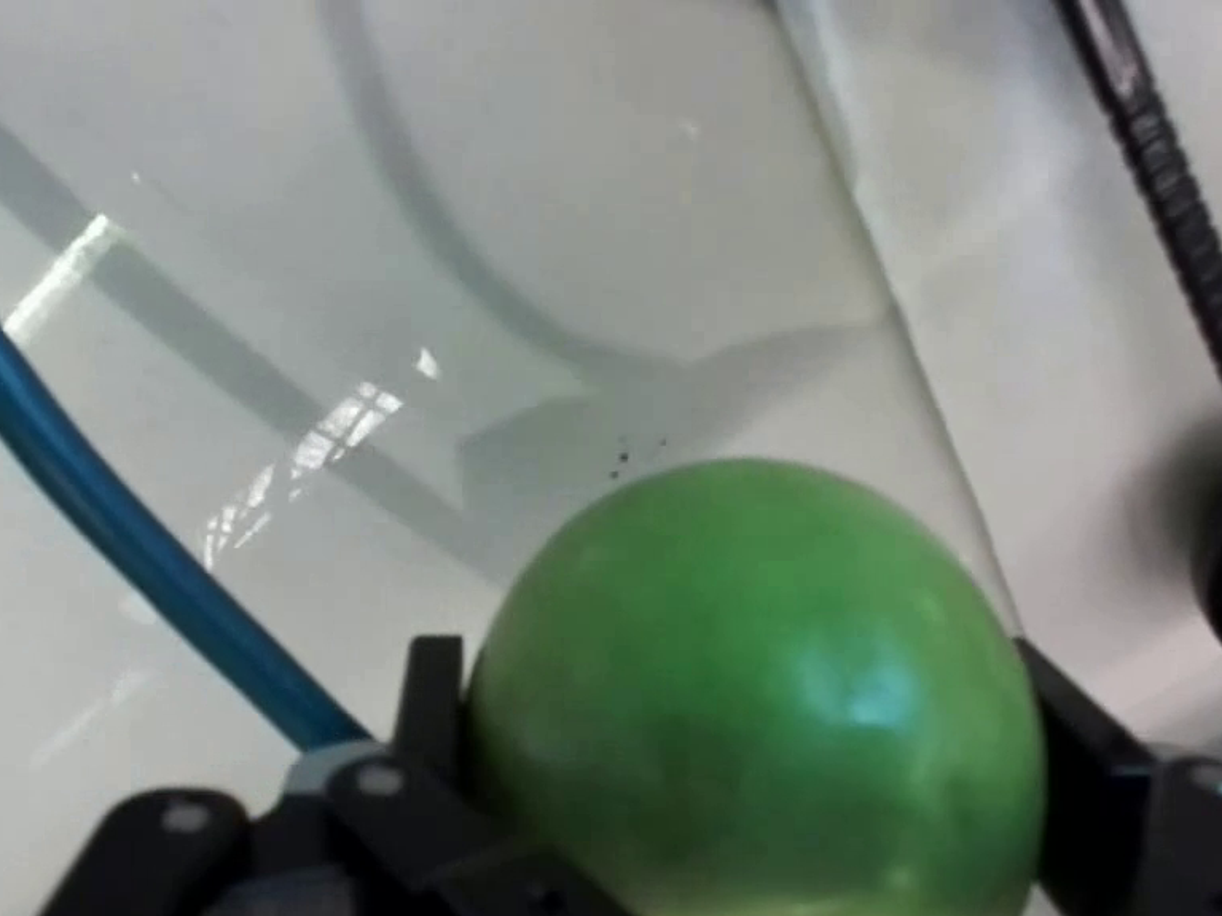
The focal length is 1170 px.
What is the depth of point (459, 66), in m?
0.158
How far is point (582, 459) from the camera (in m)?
0.203
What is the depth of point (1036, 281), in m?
0.186
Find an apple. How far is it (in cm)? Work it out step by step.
Position in the image: (759, 711)
Edge pixels: (472, 708), (1034, 708)
Span in pixels = 1034 - 472 = 562 px
Physical span ≈ 6.4 cm
Depth = focal length · physical span / span in pixels = 1170 · 6.4 / 562 = 13.3 cm
